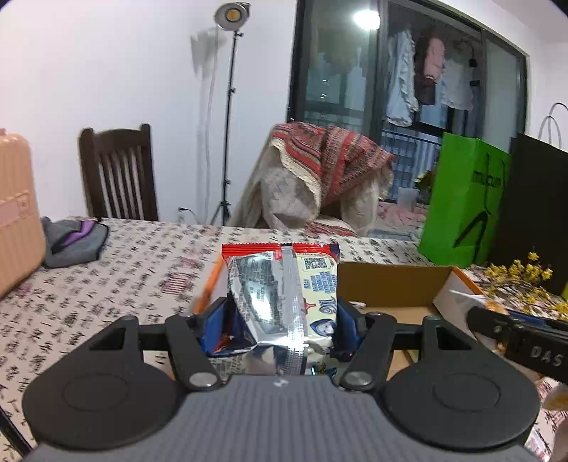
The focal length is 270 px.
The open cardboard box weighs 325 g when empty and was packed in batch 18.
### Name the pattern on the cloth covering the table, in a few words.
small floral print

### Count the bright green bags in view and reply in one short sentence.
There is one bright green bag.

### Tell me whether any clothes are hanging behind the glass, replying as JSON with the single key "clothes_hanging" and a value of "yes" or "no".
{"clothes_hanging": "yes"}

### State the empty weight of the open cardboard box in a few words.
325 g

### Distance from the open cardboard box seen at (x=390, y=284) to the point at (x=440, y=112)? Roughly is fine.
Going straight from the point at (x=440, y=112) to the open cardboard box seen at (x=390, y=284) covers 13 feet.

